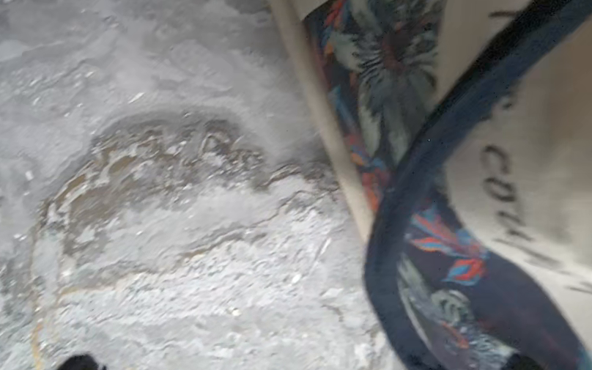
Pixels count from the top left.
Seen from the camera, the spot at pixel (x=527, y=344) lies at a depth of 19.0 cm.
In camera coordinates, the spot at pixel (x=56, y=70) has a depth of 23.9 cm.
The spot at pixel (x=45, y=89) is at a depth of 23.7 cm.
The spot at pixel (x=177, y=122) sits 26.6 cm from the camera.
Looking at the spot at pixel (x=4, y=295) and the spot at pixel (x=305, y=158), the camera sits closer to the spot at pixel (x=4, y=295).
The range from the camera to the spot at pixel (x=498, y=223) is 15.1 cm.
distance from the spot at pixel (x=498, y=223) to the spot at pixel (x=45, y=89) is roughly 20.9 cm
